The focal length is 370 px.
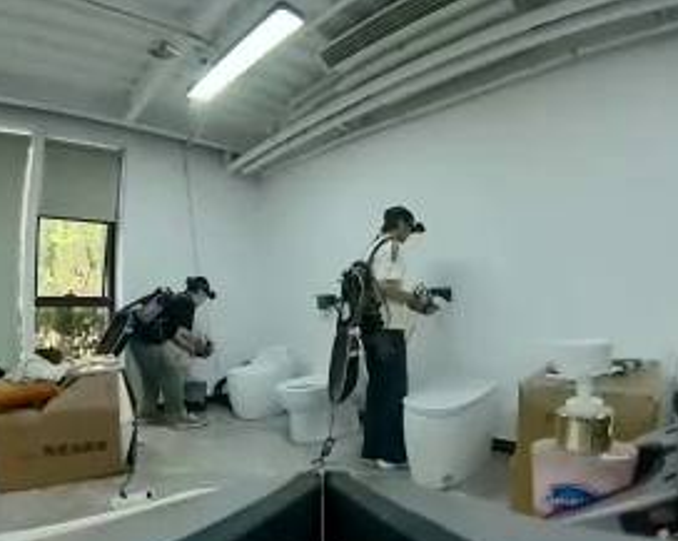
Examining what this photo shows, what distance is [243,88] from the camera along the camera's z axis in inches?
113.08

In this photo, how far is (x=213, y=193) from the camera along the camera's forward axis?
3.592 meters

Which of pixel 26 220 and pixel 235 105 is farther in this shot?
pixel 235 105

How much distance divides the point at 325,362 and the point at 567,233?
2.150m

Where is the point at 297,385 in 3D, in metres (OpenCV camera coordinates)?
(-0.291, 0.824, 2.605)

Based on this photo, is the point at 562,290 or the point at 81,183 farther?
the point at 81,183

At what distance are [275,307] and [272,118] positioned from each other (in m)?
1.843

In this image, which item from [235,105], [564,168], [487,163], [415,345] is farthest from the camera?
[235,105]

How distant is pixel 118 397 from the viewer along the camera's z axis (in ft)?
5.926

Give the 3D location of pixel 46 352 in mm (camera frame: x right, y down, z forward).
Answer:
(-1984, 545, 2098)

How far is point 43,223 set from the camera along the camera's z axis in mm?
2621

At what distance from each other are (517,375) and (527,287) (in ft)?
1.766

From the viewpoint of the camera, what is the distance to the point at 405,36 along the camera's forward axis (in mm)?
2017

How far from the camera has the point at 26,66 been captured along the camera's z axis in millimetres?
2072

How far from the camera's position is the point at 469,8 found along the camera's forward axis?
1803 mm

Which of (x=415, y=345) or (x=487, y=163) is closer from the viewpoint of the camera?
(x=487, y=163)

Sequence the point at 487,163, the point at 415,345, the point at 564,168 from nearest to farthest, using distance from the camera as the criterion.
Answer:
the point at 564,168, the point at 487,163, the point at 415,345

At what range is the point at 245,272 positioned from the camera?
3.741 metres

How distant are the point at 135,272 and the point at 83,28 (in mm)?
1986

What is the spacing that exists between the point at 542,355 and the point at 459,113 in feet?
5.510

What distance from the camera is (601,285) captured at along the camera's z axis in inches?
73.93

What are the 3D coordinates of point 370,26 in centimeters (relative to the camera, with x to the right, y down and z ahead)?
(19.6, -143.3, 200.9)

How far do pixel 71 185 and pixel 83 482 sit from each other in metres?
2.412
